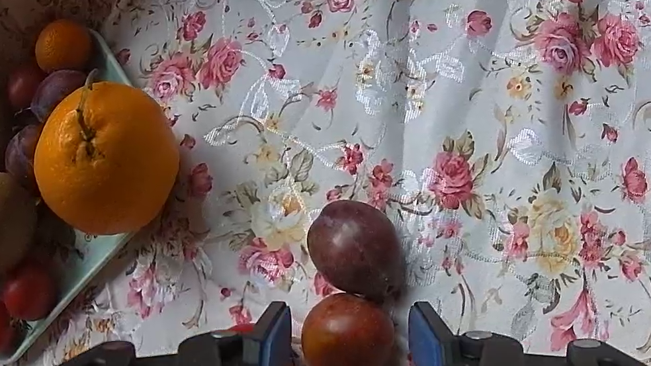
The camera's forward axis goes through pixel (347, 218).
Output the position of the dark plum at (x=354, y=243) relative to the camera: x, y, z in cm, axes x right, y down, z forward.
0.1, 1.8, 18.0
